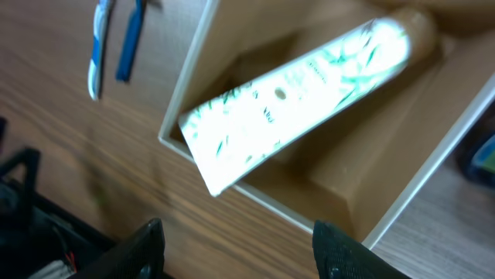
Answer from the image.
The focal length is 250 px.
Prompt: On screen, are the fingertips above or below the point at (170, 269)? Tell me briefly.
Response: The fingertips appear above the point at (170, 269) in the shot.

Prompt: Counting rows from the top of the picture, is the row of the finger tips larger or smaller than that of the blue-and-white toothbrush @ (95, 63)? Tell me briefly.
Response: The row number is larger for the finger tips.

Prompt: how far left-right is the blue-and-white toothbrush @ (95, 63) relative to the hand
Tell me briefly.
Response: 20.0 cm to the left to line up with the blue-and-white toothbrush @ (95, 63).

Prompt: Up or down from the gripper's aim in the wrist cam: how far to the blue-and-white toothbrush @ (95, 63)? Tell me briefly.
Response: Estimate: 2.5 cm up.

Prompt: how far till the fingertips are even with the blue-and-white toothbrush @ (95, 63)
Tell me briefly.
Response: It's 26.7 cm.

